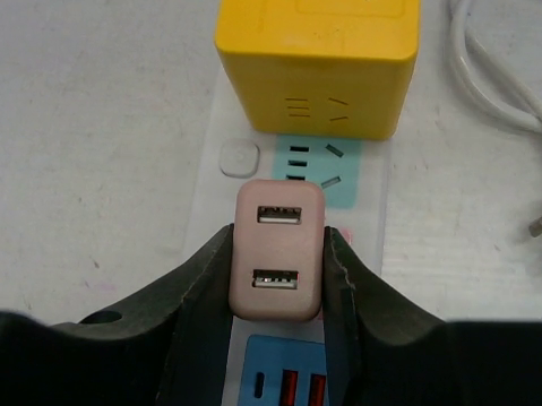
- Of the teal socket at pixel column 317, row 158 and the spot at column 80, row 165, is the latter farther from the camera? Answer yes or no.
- yes
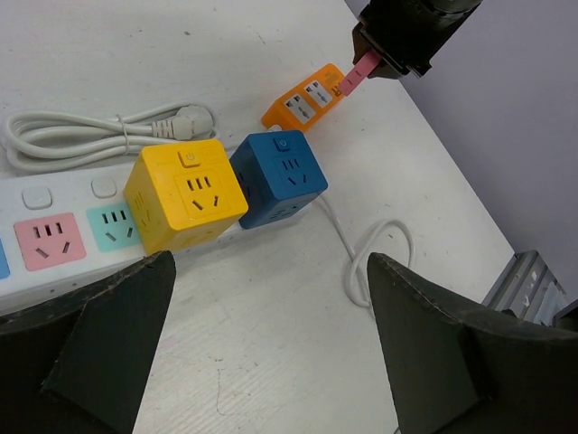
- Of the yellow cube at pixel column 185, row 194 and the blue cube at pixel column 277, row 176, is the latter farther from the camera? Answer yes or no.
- yes
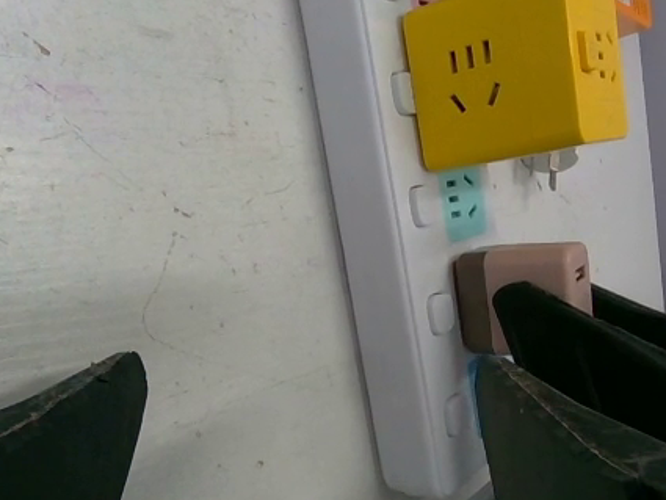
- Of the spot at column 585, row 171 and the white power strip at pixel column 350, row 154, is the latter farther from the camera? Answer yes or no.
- no
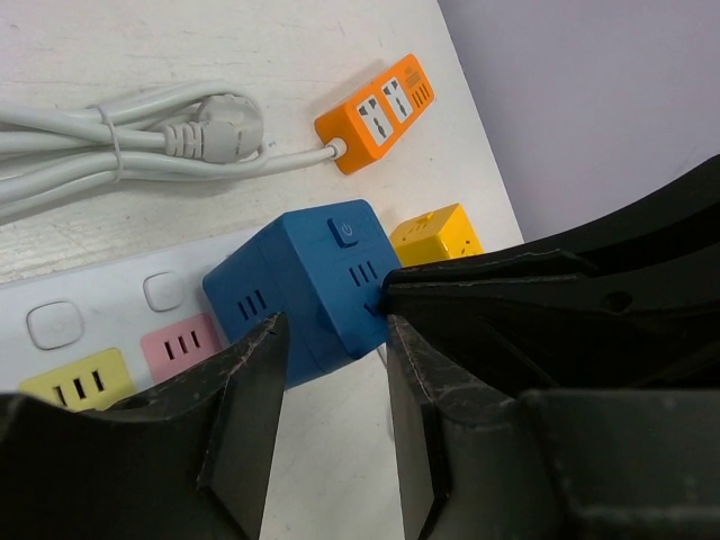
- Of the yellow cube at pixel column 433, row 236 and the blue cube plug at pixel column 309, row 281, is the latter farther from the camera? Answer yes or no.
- no
